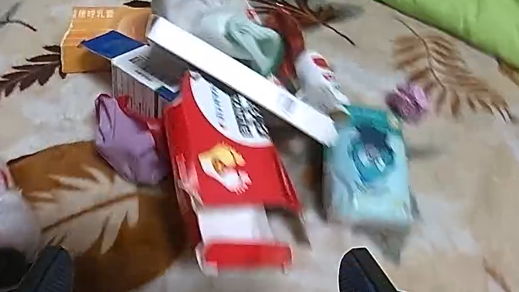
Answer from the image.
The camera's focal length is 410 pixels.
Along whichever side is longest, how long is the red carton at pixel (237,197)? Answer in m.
0.093 metres
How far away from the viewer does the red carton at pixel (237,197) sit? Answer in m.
0.169 metres
